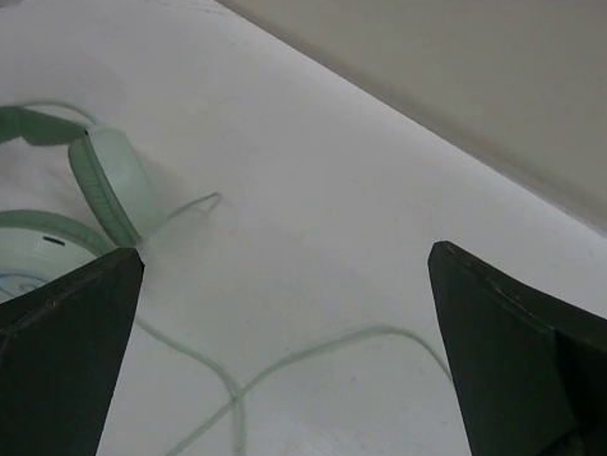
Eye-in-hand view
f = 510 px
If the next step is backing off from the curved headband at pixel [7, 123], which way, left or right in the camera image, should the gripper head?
right
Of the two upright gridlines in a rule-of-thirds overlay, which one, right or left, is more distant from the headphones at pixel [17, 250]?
right
